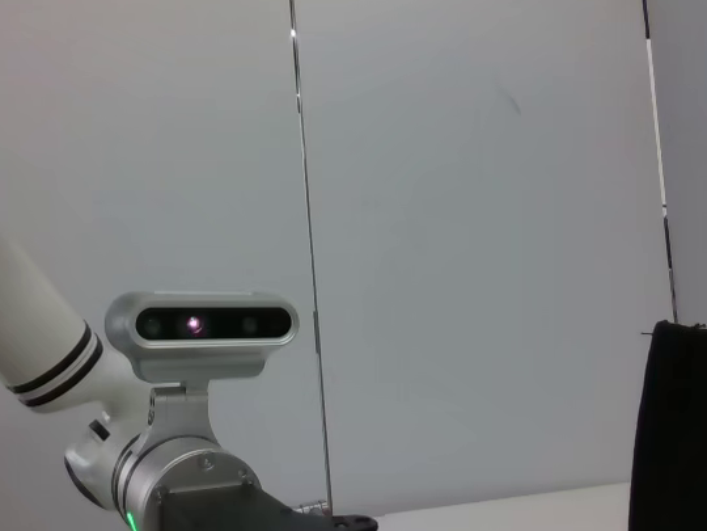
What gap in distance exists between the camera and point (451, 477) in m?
0.84

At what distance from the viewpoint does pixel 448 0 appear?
2.883 ft

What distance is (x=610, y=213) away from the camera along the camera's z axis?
2.942ft

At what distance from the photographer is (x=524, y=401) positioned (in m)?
0.86

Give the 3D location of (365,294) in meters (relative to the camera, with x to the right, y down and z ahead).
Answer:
(0.013, 0.031, 0.842)

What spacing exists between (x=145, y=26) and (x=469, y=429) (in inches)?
21.31

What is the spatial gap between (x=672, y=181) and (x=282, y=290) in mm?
452

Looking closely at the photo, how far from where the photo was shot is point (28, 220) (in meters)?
0.79

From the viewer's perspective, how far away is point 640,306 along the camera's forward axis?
897 mm

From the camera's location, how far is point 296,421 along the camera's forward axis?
82.0 cm

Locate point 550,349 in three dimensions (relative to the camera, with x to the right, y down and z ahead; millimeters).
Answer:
(216, 92, 874)

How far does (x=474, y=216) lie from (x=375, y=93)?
173mm

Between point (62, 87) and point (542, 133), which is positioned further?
point (542, 133)

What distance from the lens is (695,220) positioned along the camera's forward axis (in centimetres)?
86.0

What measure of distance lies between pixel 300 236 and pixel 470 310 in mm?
201

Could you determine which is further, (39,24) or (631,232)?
(631,232)

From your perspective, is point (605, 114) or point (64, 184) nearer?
point (64, 184)

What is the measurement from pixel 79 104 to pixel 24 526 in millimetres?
416

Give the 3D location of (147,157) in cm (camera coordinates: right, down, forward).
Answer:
(-21.1, -11.0, 81.2)

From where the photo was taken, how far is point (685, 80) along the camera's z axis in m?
0.86

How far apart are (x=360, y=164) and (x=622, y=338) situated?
35.1cm
